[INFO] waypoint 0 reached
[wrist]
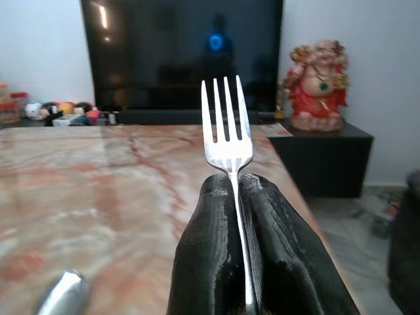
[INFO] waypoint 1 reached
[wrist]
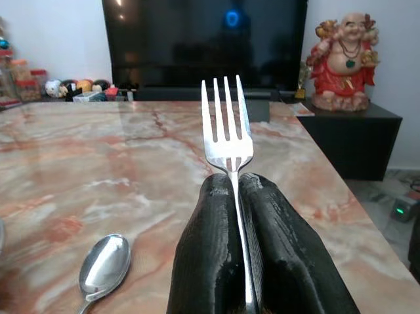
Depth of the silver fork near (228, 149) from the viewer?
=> Maybe 12.8 cm.
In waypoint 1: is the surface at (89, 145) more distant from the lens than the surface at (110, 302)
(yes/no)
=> Yes
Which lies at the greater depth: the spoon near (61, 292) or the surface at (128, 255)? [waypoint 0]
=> The surface at (128, 255) is further.
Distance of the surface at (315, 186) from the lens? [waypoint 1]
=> The surface at (315, 186) sits about 36.3 cm away.
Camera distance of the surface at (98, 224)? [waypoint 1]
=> The depth is 30.1 cm.
